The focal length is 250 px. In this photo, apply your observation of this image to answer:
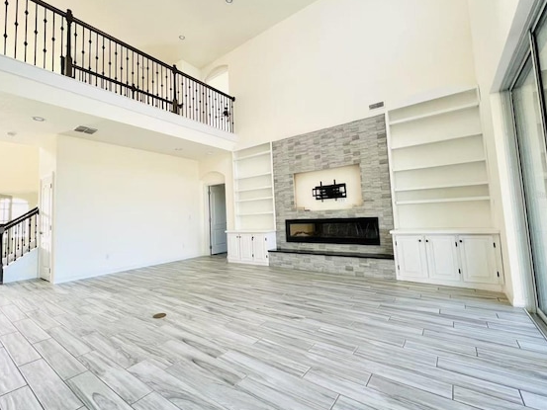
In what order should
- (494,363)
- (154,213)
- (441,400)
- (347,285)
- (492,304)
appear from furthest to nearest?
(154,213), (347,285), (492,304), (494,363), (441,400)

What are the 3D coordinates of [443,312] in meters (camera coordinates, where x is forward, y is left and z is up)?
(3.03, -1.90, -1.20)

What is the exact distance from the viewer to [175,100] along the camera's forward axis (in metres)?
5.68

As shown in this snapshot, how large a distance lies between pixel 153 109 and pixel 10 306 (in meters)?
3.93

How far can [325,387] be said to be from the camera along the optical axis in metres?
1.76

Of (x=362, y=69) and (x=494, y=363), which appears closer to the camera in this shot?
(x=494, y=363)

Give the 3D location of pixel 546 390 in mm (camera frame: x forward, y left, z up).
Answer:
(1760, -1708, -1164)

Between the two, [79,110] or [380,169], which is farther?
[380,169]

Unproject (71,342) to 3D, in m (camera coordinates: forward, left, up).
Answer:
(2.40, 1.99, -1.35)

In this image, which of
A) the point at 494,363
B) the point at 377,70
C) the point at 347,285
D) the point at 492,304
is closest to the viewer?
the point at 494,363

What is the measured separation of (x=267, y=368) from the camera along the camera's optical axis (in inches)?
77.9

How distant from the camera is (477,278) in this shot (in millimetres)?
3885

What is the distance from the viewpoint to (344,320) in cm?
284

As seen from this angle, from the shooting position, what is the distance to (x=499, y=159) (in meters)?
3.20

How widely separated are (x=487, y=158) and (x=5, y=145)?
1175cm

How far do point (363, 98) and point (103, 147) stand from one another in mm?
5882

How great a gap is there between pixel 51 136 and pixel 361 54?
666 cm

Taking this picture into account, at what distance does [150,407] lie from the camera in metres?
1.56

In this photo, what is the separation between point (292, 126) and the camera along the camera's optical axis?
6.13 m

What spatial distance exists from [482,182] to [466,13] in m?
2.83

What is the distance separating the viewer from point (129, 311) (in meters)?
3.20

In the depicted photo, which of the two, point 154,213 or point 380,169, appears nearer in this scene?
point 380,169

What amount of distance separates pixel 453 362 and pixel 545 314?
60.6 inches
